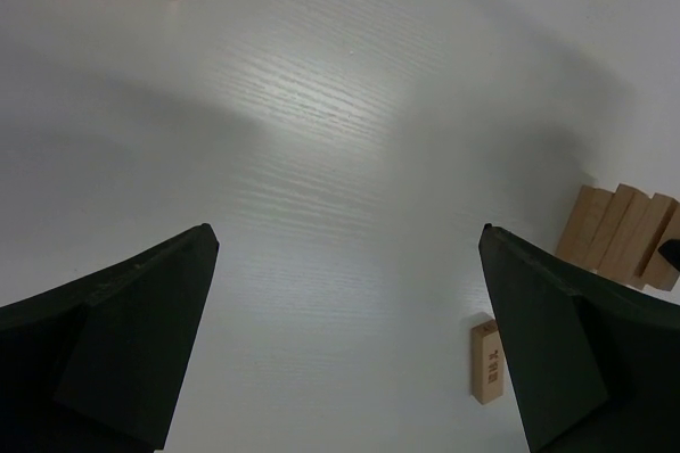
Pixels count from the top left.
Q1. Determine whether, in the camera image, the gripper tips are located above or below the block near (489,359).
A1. The gripper tips appear above the block near (489,359) in the camera image.

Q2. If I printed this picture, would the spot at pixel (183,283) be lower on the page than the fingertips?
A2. Yes.

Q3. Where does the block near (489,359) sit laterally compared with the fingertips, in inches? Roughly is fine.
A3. Roughly 4 in to the right.

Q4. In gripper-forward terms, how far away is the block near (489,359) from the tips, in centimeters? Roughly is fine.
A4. 5 cm.

